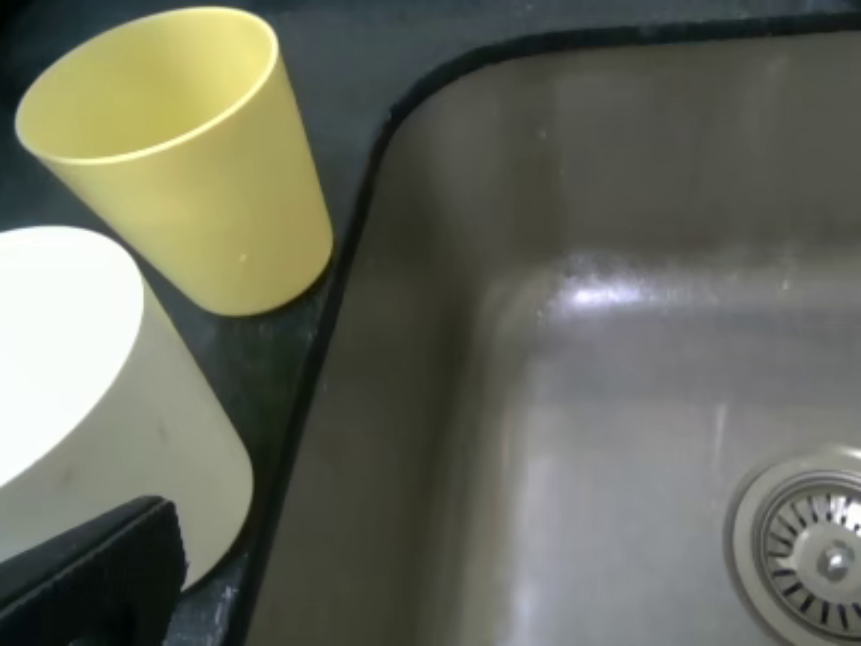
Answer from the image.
[request] My camera shows the yellow cup near (x=159, y=120); should I move up or down in this frame to point straight at it?
[reply] Up
[request] How far ahead along the tool axis is the drain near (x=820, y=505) from the TCP?
[reply] 217 mm
[request] In which direction and by how much should the end effector translate sideways to align with the white cup near (x=29, y=410)?
[reply] 99 mm to the left
[request] How far away does the yellow cup near (x=159, y=120) sit from the point where this was shot?
[reply] 245 mm
[request] How far must the jaws travel forward to reach the level of the white cup near (x=29, y=410)?
[reply] 38 mm
[request] Work out how far left or right the drain is from the claw.
[reply] 156 mm to the right
[request] Must the jaws be moved left so they line up with the yellow cup near (x=159, y=120)?
[reply] Yes
